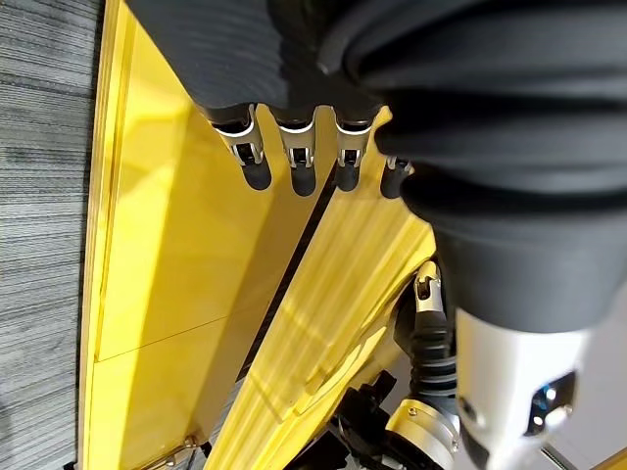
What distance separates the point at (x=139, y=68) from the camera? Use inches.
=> 13.6
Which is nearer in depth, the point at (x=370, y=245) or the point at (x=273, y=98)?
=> point at (x=273, y=98)
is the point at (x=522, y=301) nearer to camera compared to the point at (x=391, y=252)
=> yes
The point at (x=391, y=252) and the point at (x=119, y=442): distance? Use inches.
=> 35.8
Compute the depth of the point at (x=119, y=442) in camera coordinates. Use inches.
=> 29.3
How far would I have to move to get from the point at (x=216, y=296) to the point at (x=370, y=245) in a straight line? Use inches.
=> 23.5
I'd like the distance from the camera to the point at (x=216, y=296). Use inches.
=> 27.1
